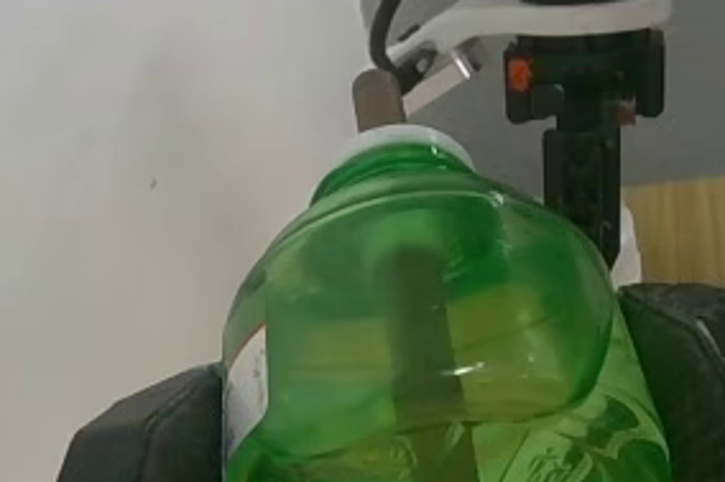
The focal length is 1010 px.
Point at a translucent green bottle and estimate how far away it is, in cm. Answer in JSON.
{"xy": [448, 455], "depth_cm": 9.4}
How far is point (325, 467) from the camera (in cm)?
9.4
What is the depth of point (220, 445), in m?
0.100
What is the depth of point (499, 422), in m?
0.092
